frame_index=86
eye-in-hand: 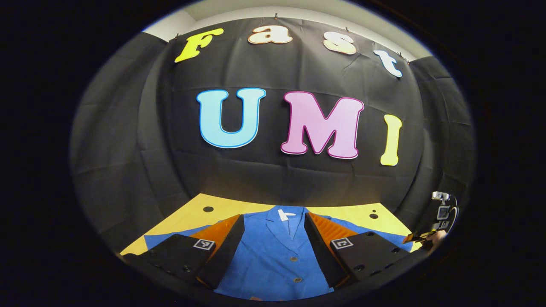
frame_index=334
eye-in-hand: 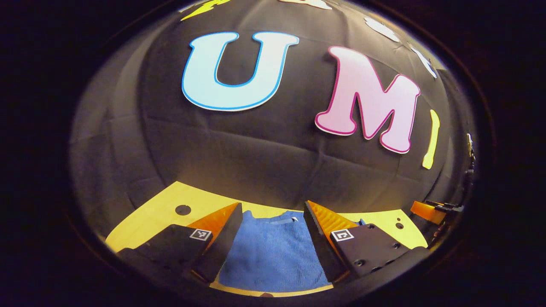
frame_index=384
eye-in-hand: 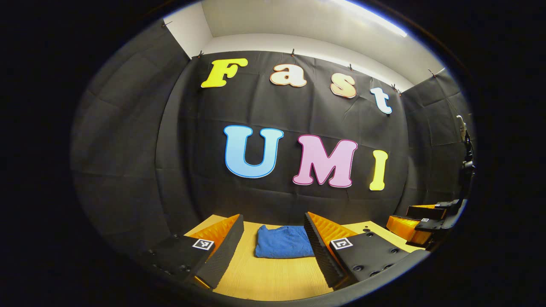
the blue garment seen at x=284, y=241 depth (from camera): 502mm
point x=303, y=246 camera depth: 445mm
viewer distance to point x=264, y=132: 755mm
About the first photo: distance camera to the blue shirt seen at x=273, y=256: 337mm
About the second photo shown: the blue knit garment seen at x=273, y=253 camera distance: 248mm
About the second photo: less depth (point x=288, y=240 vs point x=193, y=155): point x=288, y=240
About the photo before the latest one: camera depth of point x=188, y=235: 67mm
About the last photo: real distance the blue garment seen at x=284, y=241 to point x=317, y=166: 480mm
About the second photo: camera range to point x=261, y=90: 296mm
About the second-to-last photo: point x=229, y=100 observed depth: 309mm
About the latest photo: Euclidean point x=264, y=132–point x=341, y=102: 551mm
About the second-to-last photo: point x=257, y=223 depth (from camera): 343mm
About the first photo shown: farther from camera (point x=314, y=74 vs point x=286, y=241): point x=314, y=74
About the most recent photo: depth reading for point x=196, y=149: 770mm
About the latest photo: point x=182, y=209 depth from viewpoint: 725mm
